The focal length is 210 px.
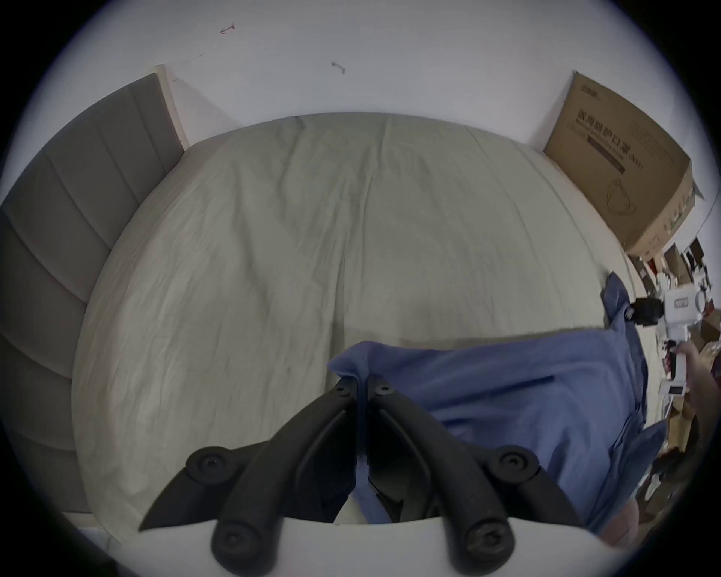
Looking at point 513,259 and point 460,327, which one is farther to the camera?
point 513,259

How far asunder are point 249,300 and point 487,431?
0.896ft

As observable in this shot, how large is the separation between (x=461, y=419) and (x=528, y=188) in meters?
0.500

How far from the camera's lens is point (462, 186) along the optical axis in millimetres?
324

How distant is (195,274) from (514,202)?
21.02 inches

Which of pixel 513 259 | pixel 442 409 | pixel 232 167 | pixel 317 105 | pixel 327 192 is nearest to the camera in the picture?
pixel 442 409

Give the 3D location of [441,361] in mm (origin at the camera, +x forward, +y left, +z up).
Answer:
(173, -71, -63)

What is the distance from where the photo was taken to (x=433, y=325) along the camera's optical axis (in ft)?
0.646

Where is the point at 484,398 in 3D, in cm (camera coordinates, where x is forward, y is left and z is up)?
(16.5, -11.8, -10.4)

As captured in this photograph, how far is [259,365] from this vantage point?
0.175 meters

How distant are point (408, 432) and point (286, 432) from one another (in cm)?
4.2

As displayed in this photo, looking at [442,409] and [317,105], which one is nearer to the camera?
[442,409]

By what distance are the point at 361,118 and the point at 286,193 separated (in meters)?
0.439

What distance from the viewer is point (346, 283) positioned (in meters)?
0.218

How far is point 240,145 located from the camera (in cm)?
42.6

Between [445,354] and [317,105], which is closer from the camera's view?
[445,354]

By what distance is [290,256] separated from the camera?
235mm

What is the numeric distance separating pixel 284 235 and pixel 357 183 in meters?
0.144

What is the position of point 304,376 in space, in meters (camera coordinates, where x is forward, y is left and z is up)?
(0.172, 0.049, -0.075)

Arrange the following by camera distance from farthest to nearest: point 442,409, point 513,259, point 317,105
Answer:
point 317,105, point 513,259, point 442,409

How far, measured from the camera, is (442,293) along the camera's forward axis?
0.704 feet

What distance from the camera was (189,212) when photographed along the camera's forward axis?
0.944 feet

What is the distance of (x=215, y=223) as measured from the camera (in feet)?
0.878
